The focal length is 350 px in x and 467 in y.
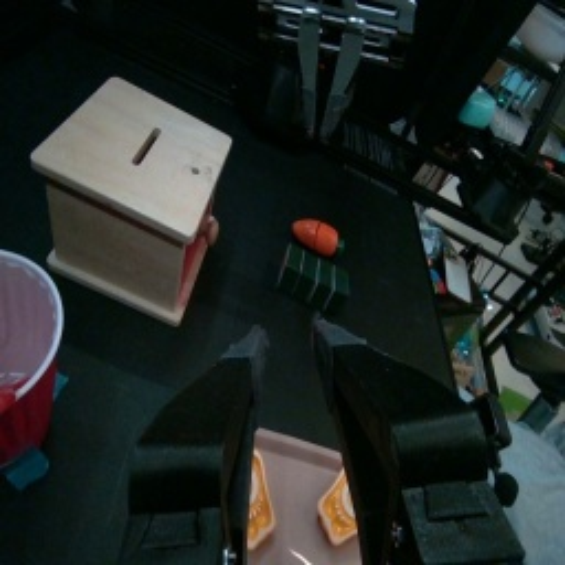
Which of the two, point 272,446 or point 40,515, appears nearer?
point 40,515

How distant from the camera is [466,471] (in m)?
0.071

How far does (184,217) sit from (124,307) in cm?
11.6

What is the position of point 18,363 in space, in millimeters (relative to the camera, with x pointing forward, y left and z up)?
(282, 218, -48)

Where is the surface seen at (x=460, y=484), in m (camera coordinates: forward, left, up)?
(0.071, -0.037, -0.031)

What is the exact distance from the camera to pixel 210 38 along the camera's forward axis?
71.5cm

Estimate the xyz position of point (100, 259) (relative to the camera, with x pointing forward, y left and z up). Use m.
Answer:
(0.355, 0.189, 0.020)

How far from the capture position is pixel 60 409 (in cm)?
30.1

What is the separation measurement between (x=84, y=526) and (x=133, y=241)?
0.185 m

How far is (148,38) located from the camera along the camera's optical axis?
2.317 ft

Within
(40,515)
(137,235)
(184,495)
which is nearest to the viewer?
(184,495)

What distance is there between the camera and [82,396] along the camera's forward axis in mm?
313

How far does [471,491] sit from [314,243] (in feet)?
1.516

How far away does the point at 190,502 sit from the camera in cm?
6.9

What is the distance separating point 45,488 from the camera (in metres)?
0.268

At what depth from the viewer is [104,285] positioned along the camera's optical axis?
0.371 meters

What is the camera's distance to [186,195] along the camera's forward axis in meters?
0.339

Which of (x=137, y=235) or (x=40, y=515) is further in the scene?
(x=137, y=235)

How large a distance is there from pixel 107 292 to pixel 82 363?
0.217ft

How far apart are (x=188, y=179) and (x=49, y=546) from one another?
25.7 centimetres

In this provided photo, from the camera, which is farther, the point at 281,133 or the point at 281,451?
the point at 281,133

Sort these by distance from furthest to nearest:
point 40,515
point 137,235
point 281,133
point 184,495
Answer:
1. point 281,133
2. point 137,235
3. point 40,515
4. point 184,495
